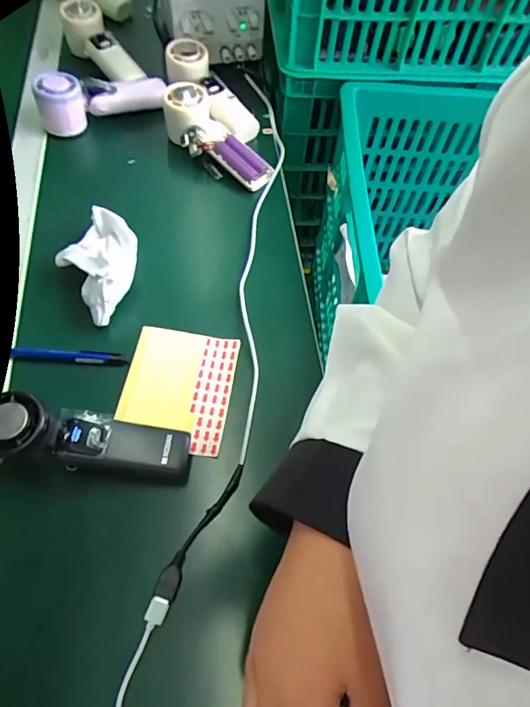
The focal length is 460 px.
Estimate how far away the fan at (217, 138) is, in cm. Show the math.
Edges: (169, 85), (254, 192)
True span ≈ 17.2 cm
Apparent span = √((254 - 169)² + (192 - 85)²) = 137 px
Depth = focal length × true span / apparent span = 460 × 17.2 / 137 = 57.8 cm
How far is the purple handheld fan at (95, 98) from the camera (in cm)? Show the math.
Edges: (33, 95), (163, 103)
True span ≈ 17.1 cm
Apparent span = √((163 - 33)² + (103 - 95)²) = 130 px
Depth = focal length × true span / apparent span = 460 × 17.1 / 130 = 60.5 cm
